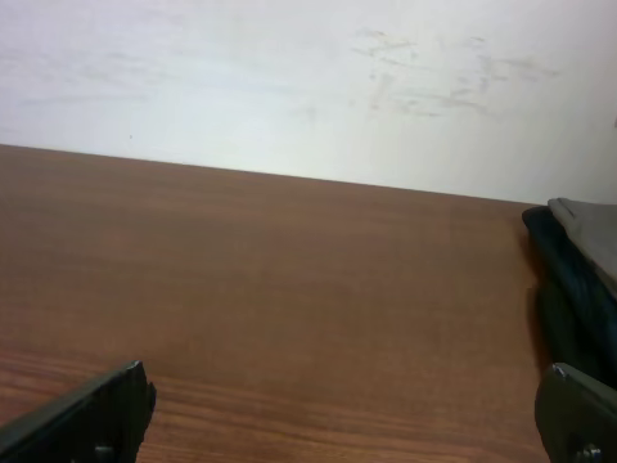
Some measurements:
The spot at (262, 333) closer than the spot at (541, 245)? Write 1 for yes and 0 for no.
1
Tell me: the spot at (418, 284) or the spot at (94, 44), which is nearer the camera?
the spot at (418, 284)
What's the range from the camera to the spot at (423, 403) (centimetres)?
approx. 29.4 cm
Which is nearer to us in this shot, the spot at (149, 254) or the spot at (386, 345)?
the spot at (386, 345)
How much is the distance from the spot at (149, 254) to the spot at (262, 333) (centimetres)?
approx. 16.7 cm
